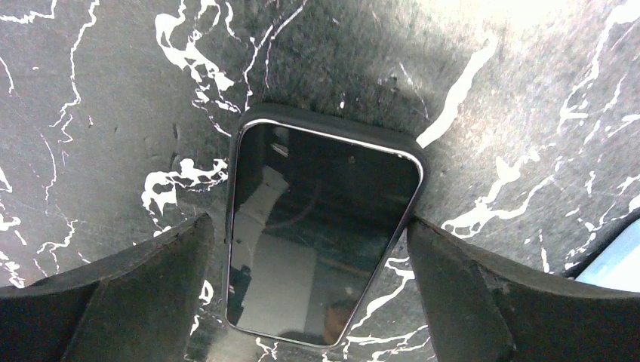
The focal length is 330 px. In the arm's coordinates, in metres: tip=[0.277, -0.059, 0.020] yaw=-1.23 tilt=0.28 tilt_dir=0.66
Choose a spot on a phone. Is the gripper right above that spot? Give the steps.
Phone: pixel (327, 173)
Spot straight below the gripper: (308, 222)
Offset right in the image ~ 0.008 m
Offset up in the image ~ 0.032 m
Image right, in the arm's axes = (cos(yaw), sin(yaw)) = (cos(-1.23), sin(-1.23)) = (0.334, -0.942)
Image up, in the arm's axes = (-sin(yaw), cos(yaw)) = (0.942, 0.334)
Move = offset right * image right + offset up * image up = 0.008 * (0.334, -0.942) + 0.032 * (0.942, 0.334) = (0.033, 0.003) m
New position = tip + move = (0.277, -0.059) + (0.033, 0.003) = (0.310, -0.056) m
Length of the move = sqrt(0.033**2 + 0.003**2) = 0.033 m
Lined up (within 0.02 m)? 0.033 >= 0.02, so no
